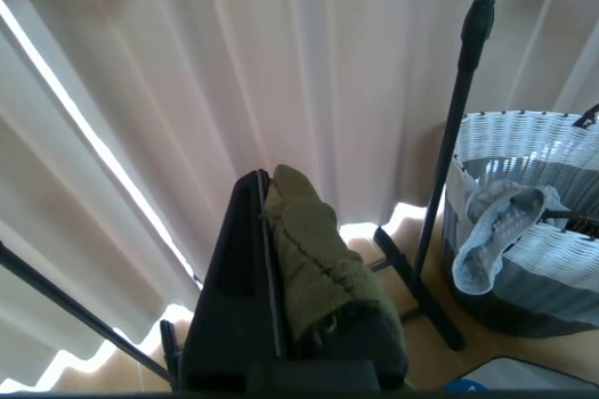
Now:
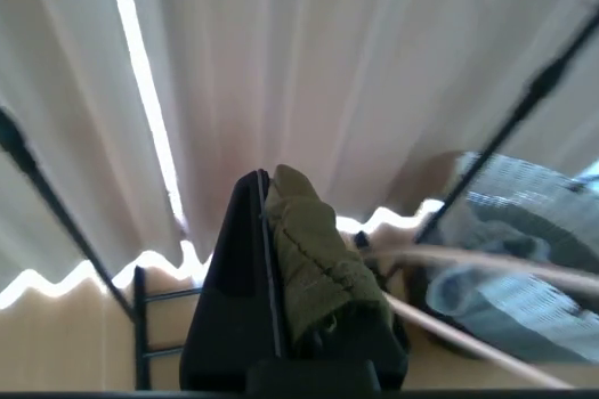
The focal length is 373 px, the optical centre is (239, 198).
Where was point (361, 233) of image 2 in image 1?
[378, 232]
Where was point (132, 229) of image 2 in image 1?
[147, 287]
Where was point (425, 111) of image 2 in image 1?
[391, 92]
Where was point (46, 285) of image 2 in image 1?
[79, 363]
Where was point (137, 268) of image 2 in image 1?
[164, 323]
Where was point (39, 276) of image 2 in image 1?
[70, 355]
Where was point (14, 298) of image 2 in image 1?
[53, 381]
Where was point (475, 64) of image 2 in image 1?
[423, 33]
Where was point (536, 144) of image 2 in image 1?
[529, 92]
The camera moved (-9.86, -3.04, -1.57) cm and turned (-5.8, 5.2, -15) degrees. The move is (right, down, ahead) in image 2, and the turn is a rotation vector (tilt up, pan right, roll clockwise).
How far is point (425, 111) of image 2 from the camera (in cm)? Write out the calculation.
In image 1: (391, 92)
Lens distortion: small
Corrected for the turn = (391, 92) rotated by (5.8, -5.2, 15) degrees = (383, 94)
Disparity in x = 383 - 425 = -42 px
Pixels from centre = 383 - 239 = 144 px
Depth = (focal length * move right - pixels from centre * move ahead) / disparity = (373 * (-9.86) - 144 * (-1.57)) / (-42) = (-3677.78 - (-226.08)) / (-42) = -3451.7 / (-42) = 82.2 cm
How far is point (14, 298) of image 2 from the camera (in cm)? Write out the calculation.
In image 1: (53, 381)
Lens distortion: small
Corrected for the turn = (53, 381) rotated by (5.8, -5.2, 15) degrees = (-21, 287)
Disparity in x = -21 - 14 = -35 px
Pixels from centre = -21 - 239 = -260 px
Depth = (focal length * move right - pixels from centre * move ahead) / disparity = (373 * (-9.86) - (-260) * (-1.57)) / (-35) = (-3677.78 - 408.2) / (-35) = -4085.98 / (-35) = 116.7 cm
